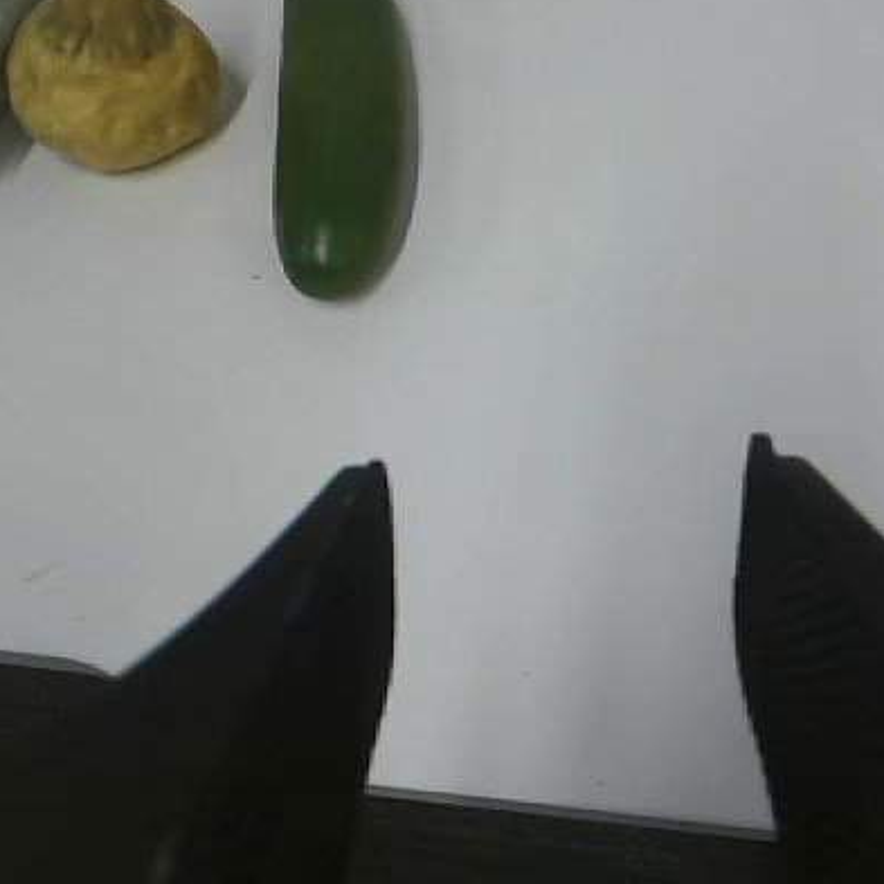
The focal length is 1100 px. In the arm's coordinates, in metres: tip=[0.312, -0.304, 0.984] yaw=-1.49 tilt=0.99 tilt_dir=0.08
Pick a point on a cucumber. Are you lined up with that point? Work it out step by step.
Cucumber: pixel (340, 109)
Where the gripper would land if lowered vertically: (557, 819)
Gap right in the picture ≈ -0.077 m
Gap up in the picture ≈ 0.235 m
Picture right, in the arm's axes = (cos(yaw), sin(yaw)) = (cos(-1.49), sin(-1.49)) = (0.081, -0.997)
Picture up, in the arm's axes = (-sin(yaw), cos(yaw)) = (0.997, 0.081)
Move = gap right × picture right + gap up × picture up = -0.077 × (0.081, -0.997) + 0.235 × (0.997, 0.081) = (0.228, 0.096) m
Target = tip + move = (0.312, -0.304) + (0.228, 0.096) = (0.540, -0.208) m
Length of the move = √(0.228² + 0.096²) = 0.247 m
Lined up (within 0.02 m)? 0.247 ≥ 0.02, so no
